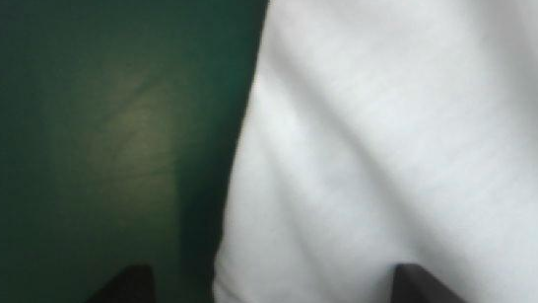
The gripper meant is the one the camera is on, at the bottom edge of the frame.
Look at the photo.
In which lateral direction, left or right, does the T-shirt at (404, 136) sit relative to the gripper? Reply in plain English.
To grasp the T-shirt at (404, 136), the jaws have to slide right.
